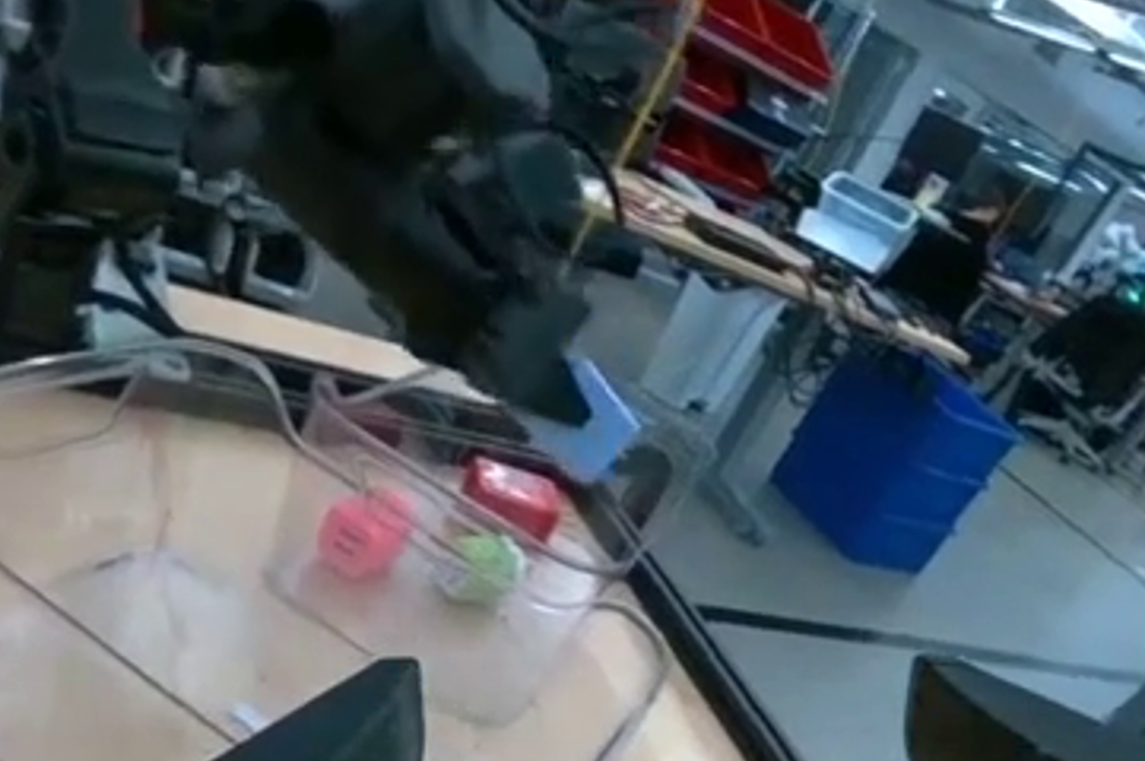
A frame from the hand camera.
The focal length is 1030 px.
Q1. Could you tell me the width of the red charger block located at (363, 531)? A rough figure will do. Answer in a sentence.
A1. From the image, the width of the red charger block located at (363, 531) is estimated at 4 centimetres.

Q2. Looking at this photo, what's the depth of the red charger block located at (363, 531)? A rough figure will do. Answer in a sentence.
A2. Looking through the camera, the red charger block located at (363, 531) is about 49 centimetres away.

